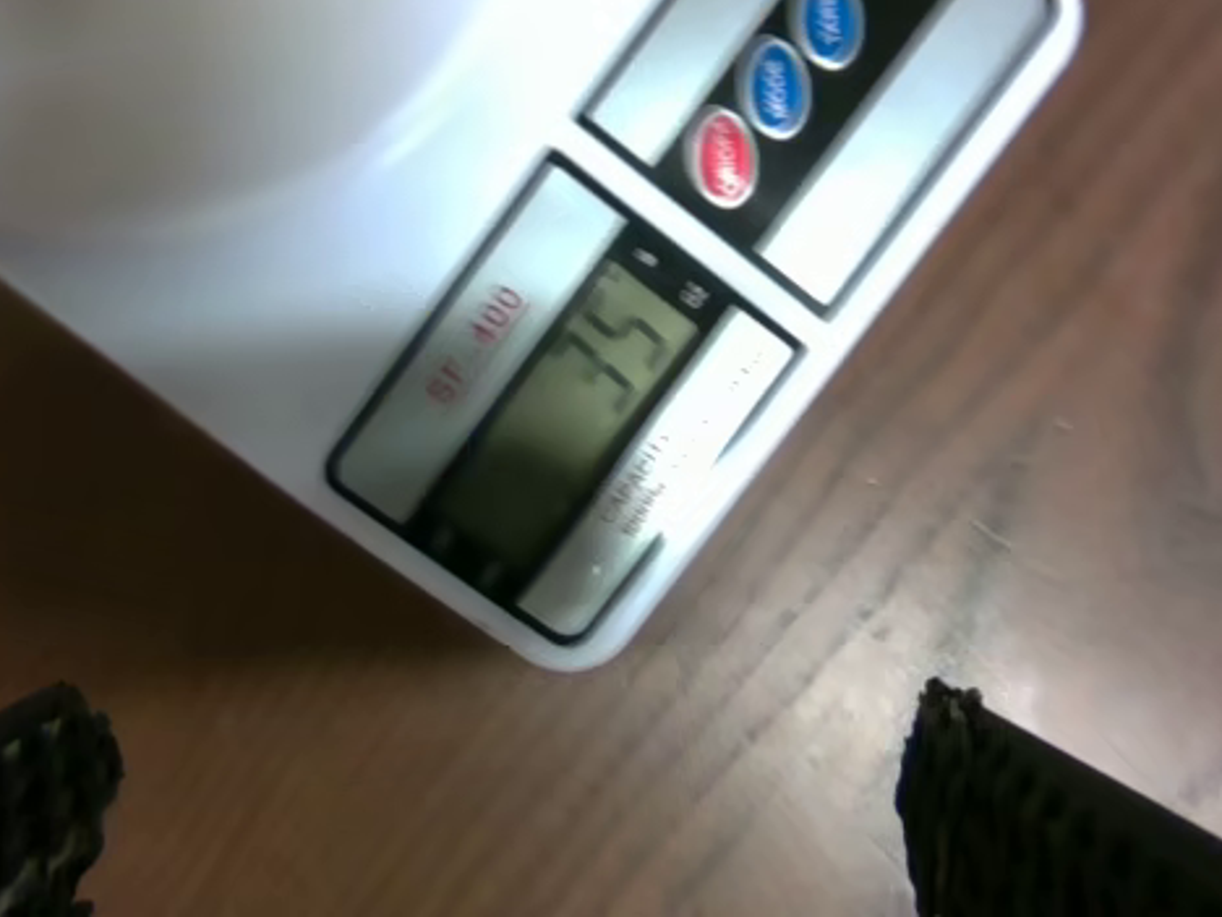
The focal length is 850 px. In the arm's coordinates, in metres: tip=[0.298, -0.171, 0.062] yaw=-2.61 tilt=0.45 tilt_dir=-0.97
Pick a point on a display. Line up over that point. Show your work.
Display: at (513, 495)
Where the gripper would land: (520, 640)
Offset right in the image ≈ -0.002 m
Offset up in the image ≈ 0.026 m
Image right, in the arm's axes = (cos(yaw), sin(yaw)) = (cos(-2.61), sin(-2.61)) = (-0.862, -0.507)
Image up, in the arm's axes = (-sin(yaw), cos(yaw)) = (0.507, -0.862)
Move = offset right · image right + offset up · image up = -0.002 · (-0.862, -0.507) + 0.026 · (0.507, -0.862) = (0.015, -0.021) m
New position = tip + move = (0.298, -0.171) + (0.015, -0.021) = (0.313, -0.192) m
Distance to move = √(0.015² + (-0.021)²) = 0.026 m
Lined up before the move (within 0.02 m)? 0.026 ≥ 0.02, so no
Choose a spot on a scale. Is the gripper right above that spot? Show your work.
Scale: at (489, 228)
Where the gripper would land: (520, 640)
Offset right in the image ≈ -0.006 m
Offset up in the image ≈ 0.071 m
Image right, in the arm's axes = (cos(yaw), sin(yaw)) = (cos(-2.61), sin(-2.61)) = (-0.862, -0.507)
Image up, in the arm's axes = (-sin(yaw), cos(yaw)) = (0.507, -0.862)
Move = offset right · image right + offset up · image up = -0.006 · (-0.862, -0.507) + 0.071 · (0.507, -0.862) = (0.041, -0.058) m
New position = tip + move = (0.298, -0.171) + (0.041, -0.058) = (0.339, -0.229) m
Distance to move = √(0.041² + (-0.058)²) = 0.071 m
Lined up (within 0.02 m)? 0.071 ≥ 0.02, so no
